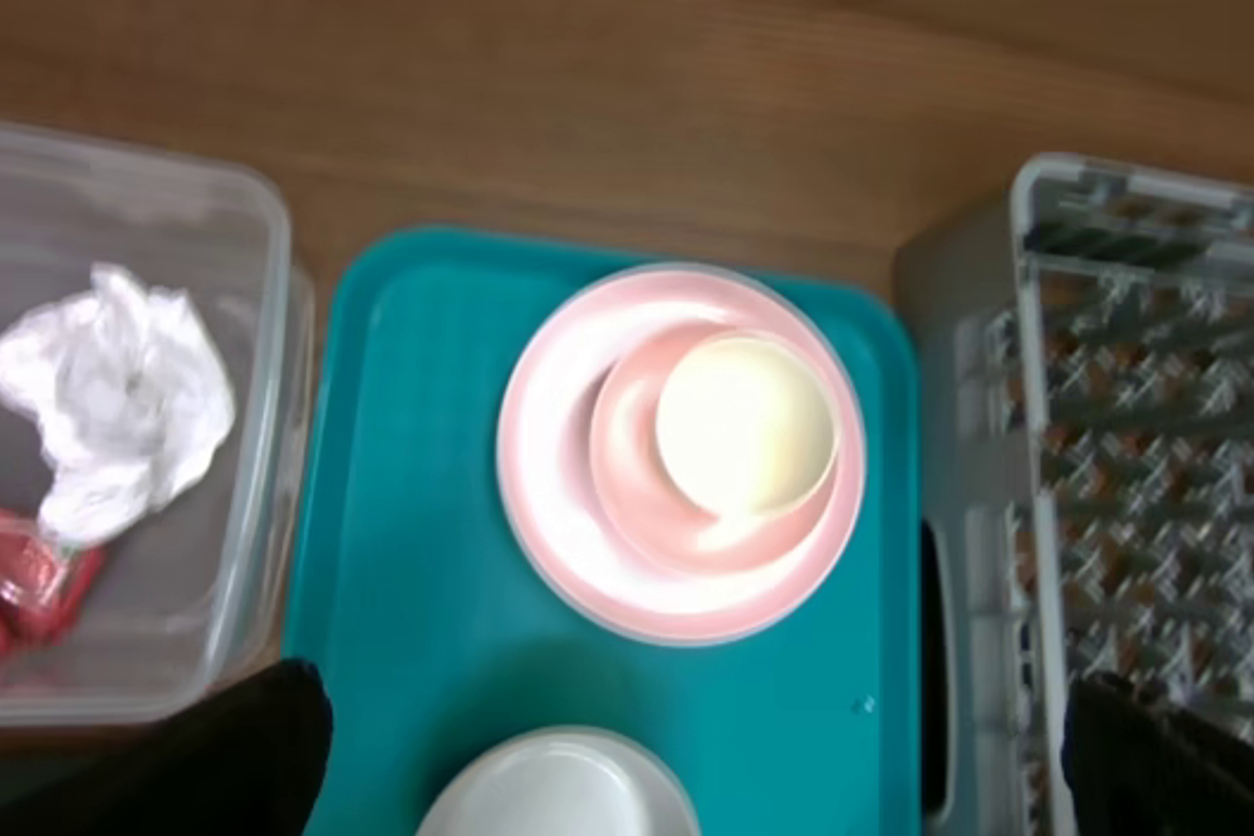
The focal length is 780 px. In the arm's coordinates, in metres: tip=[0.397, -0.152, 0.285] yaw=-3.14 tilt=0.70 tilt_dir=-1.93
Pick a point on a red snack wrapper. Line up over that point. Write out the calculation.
Red snack wrapper: at (20, 580)
Going straight down, the gripper lands at: (524, 610)
Error right in the image: about -0.194 m
Error up in the image: about 0.011 m
Image right, in the arm's axes = (cos(yaw), sin(yaw)) = (cos(-3.14), sin(-3.14)) = (-1.000, -0.002)
Image up, in the arm's axes = (-sin(yaw), cos(yaw)) = (0.002, -1.000)
Move = error right * image right + error up * image up = -0.194 * (-1.000, -0.002) + 0.011 * (0.002, -1.000) = (0.194, -0.011) m
Target = tip + move = (0.397, -0.152) + (0.194, -0.011) = (0.591, -0.163) m
Length of the move = sqrt(0.194^2 + (-0.011)^2) = 0.194 m
Lined up already (within 0.02 m)? 0.194 >= 0.02, so no
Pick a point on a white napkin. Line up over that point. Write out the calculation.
White napkin: at (105, 366)
Going straight down, the gripper lands at: (524, 610)
Error right in the image: about -0.168 m
Error up in the image: about 0.093 m
Image right, in the arm's axes = (cos(yaw), sin(yaw)) = (cos(-3.14), sin(-3.14)) = (-1.000, -0.002)
Image up, in the arm's axes = (-sin(yaw), cos(yaw)) = (0.002, -1.000)
Move = error right * image right + error up * image up = -0.168 * (-1.000, -0.002) + 0.093 * (0.002, -1.000) = (0.168, -0.093) m
Target = tip + move = (0.397, -0.152) + (0.168, -0.093) = (0.565, -0.245) m
Length of the move = sqrt(0.168^2 + (-0.093)^2) = 0.192 m
Lined up already (within 0.02 m)? 0.192 >= 0.02, so no
